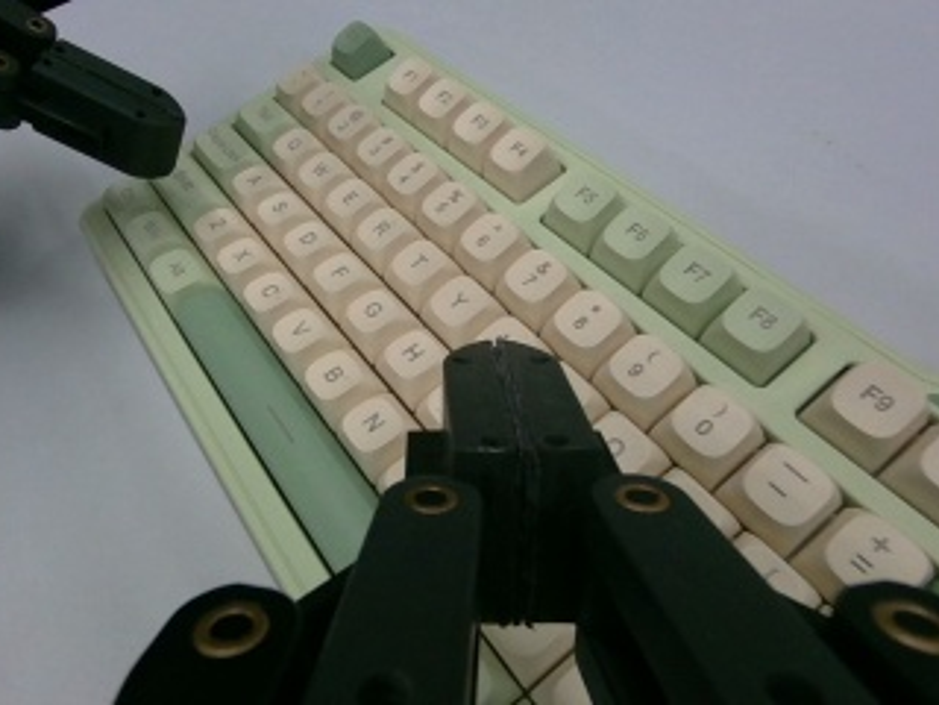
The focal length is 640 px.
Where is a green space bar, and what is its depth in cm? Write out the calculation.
Location: (312, 468)
Endpoints: (248, 439), (307, 402)
Size in pixels = √((307 - 248)² + (439 - 402)²) = 70 px
Physical size ≈ 1.8 cm
Depth = focal length × physical size / size in pixels = 640 × 1.8 / 70 = 16.5 cm
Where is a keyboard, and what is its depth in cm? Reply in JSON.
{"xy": [377, 227], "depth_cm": 19.3}
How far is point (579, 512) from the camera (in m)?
0.073
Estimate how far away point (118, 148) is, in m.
0.186
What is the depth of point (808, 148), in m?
0.225
